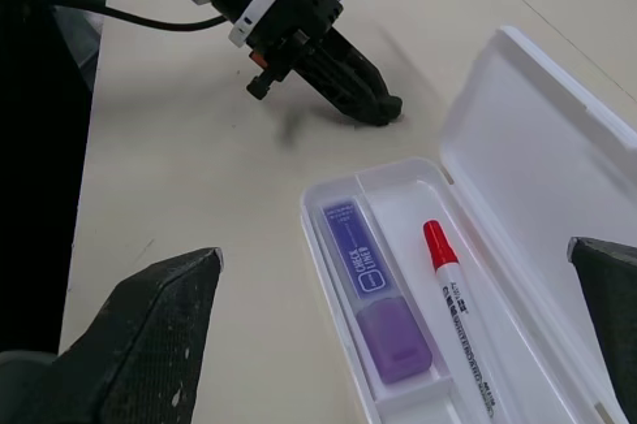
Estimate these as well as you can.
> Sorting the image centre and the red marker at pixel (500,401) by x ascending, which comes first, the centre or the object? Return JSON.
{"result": "the centre"}
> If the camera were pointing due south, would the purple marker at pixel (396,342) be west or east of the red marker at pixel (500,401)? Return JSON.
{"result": "east"}
